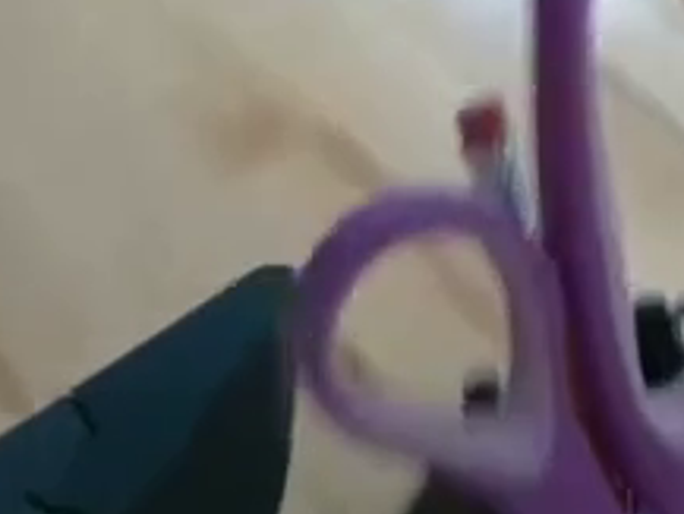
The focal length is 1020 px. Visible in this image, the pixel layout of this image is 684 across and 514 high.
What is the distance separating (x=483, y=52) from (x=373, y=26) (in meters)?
0.038

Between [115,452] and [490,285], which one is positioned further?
[490,285]

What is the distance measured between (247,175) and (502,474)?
17.5 centimetres

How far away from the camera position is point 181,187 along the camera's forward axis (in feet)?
0.961

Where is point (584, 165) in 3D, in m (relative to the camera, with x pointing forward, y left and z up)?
(0.130, -0.031, 0.012)

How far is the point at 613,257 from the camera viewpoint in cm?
13.6

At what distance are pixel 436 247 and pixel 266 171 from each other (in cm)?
5.4

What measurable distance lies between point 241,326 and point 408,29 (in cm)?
26.3

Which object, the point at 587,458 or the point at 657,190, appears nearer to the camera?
the point at 587,458

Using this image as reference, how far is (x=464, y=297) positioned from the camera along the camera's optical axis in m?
0.288

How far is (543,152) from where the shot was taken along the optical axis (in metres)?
0.131

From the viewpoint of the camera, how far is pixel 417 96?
32.3cm

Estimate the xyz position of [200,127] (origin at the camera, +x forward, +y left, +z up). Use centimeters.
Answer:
(30.4, 4.1, 3.8)

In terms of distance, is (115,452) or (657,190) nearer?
(115,452)

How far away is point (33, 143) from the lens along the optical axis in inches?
11.53

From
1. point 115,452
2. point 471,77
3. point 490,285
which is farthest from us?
point 471,77

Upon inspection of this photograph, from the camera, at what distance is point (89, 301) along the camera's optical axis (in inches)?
10.66

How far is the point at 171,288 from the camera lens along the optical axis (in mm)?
276

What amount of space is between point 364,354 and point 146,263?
0.204ft

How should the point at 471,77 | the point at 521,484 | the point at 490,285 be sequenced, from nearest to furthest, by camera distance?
the point at 521,484 → the point at 490,285 → the point at 471,77

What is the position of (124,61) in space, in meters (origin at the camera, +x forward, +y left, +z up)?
(0.313, 0.065, 0.059)

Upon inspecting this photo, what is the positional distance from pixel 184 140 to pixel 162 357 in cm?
22.3

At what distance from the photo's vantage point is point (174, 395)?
0.253 ft
